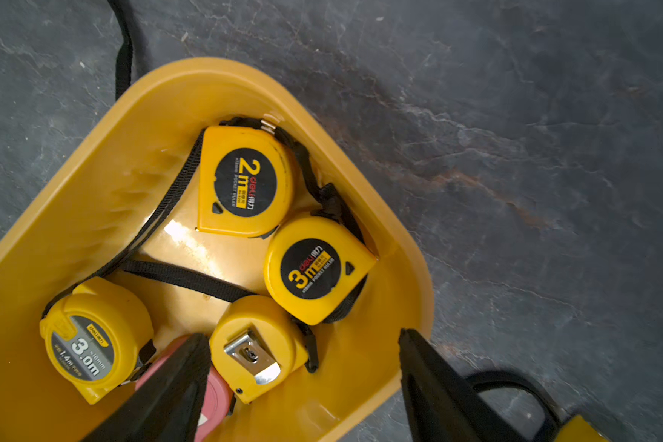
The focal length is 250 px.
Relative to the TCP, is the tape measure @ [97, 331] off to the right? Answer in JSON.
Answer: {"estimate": false}
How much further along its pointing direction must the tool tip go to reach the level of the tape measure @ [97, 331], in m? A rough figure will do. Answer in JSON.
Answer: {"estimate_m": 0.04}
